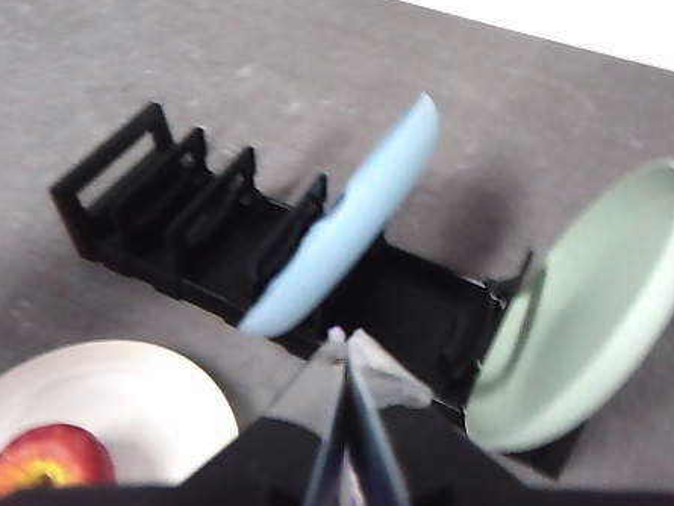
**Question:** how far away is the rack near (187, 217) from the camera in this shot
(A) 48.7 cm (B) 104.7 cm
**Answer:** A

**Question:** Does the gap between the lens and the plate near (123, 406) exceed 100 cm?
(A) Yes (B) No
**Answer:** B

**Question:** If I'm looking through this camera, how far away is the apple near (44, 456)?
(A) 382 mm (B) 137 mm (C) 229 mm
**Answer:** A

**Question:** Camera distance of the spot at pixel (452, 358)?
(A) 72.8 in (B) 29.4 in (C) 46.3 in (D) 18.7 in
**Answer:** D

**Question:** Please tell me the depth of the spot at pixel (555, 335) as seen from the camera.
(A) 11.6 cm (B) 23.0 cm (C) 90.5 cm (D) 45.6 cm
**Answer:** D

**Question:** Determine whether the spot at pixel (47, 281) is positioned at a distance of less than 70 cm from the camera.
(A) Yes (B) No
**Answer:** A

